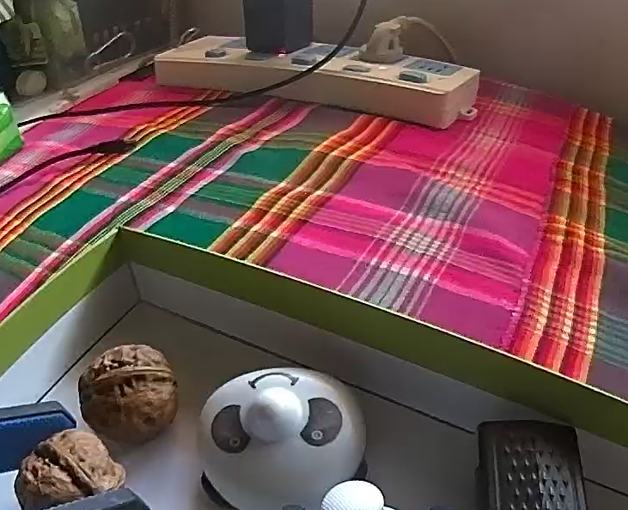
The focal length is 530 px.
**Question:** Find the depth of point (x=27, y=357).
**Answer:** Roughly 0.152 m.

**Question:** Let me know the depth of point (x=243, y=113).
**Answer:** Roughly 0.356 m.

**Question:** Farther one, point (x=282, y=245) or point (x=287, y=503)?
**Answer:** Point (x=282, y=245).

